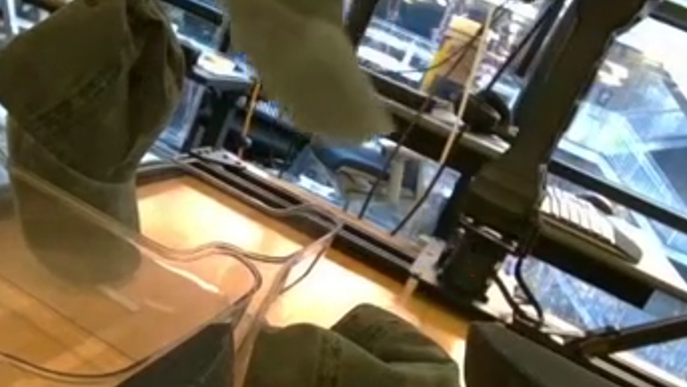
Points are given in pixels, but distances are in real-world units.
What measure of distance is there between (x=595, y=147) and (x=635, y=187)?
268mm

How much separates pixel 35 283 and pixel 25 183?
71mm

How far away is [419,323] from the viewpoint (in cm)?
67.6

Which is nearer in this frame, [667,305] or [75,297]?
[75,297]

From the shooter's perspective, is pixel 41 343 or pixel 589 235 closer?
pixel 41 343

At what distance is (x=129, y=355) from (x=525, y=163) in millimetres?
475

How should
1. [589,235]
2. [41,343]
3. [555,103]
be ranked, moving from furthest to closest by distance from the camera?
[589,235], [555,103], [41,343]

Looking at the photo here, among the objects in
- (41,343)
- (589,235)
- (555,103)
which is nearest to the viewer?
(41,343)

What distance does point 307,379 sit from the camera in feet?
1.324

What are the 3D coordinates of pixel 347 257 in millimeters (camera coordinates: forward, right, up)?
(777, 3, -77)

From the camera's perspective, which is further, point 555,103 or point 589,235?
point 589,235

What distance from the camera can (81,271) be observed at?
44.8 cm

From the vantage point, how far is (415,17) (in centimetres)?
293.8

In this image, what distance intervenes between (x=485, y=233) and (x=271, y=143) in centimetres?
215.0

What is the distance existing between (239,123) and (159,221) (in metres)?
1.817

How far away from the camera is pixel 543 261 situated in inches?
47.01

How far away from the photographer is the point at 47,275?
0.448 m

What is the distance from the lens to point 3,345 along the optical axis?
1.187ft

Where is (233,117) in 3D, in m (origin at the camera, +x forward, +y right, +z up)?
(2.416, -0.417, 0.282)

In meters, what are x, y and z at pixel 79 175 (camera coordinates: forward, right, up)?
(0.425, -0.179, 0.012)

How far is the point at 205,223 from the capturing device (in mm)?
688

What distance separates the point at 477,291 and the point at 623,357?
0.194 metres

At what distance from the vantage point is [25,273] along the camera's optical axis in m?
0.441
